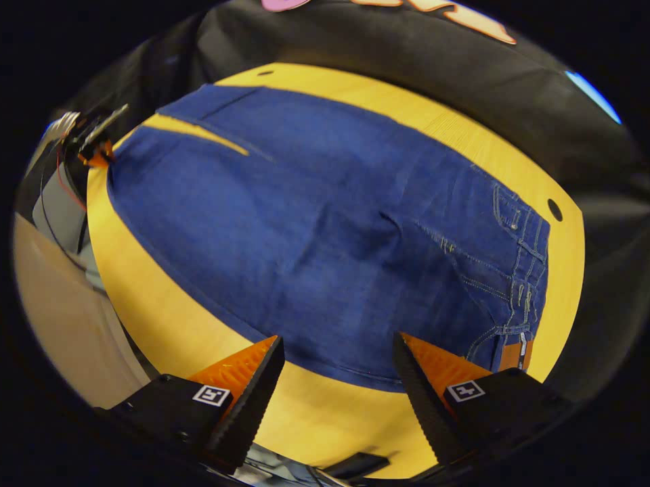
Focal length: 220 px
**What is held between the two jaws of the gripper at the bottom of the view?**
Nothing is held between the jaws, which are open.

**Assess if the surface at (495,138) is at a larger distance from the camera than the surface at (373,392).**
yes

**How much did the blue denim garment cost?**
The photo doesn't show what the garment cost, so I can't tell.

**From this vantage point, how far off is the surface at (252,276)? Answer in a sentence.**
The distance from the camera to the surface at (252,276) is 7.8 in.

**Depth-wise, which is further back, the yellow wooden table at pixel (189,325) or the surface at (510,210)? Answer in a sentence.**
Between the yellow wooden table at pixel (189,325) and the surface at (510,210), the greater distance from the camera belongs to the surface at (510,210).

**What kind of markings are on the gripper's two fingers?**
Each finger has a small square black-and-white marker on it.

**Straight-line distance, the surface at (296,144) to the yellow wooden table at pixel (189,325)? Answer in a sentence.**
As the crow flies, the surface at (296,144) to the yellow wooden table at pixel (189,325) is 11.2 in.

